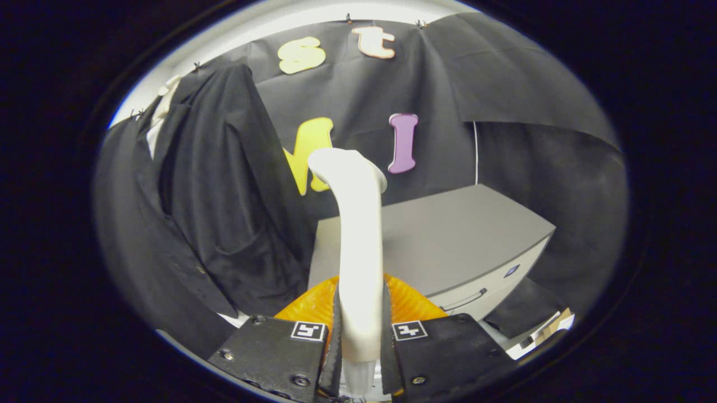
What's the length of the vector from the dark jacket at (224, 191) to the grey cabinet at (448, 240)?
39.9 centimetres

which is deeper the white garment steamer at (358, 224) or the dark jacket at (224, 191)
The dark jacket

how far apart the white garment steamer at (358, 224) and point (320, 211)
62.8 centimetres

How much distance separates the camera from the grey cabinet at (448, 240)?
31.6 centimetres

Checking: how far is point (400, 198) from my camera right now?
86.8 centimetres

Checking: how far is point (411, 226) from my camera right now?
39.4 centimetres

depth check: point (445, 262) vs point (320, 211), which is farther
Point (320, 211)

